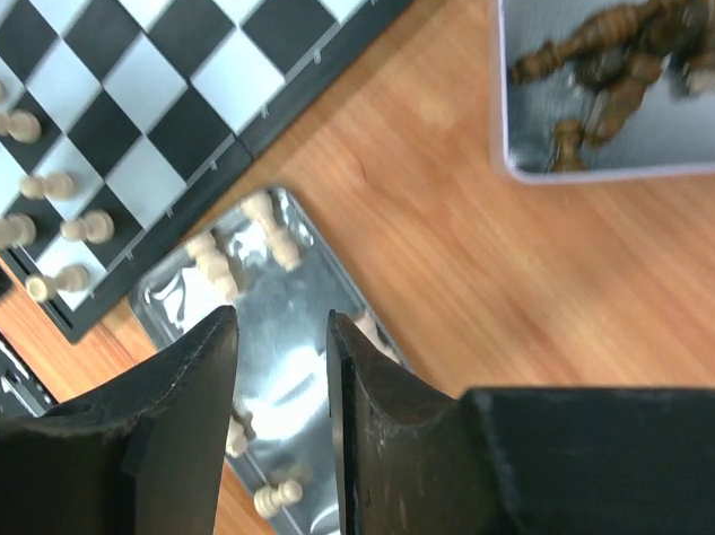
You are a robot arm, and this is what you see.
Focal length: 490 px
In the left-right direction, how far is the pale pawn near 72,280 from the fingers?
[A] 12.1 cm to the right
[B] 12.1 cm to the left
[B] 12.1 cm to the left
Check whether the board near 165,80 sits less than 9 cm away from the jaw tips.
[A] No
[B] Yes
[A] No
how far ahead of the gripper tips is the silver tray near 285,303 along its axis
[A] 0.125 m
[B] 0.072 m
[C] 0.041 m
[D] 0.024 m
[B] 0.072 m
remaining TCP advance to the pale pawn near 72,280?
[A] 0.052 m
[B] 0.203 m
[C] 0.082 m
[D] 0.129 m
[C] 0.082 m
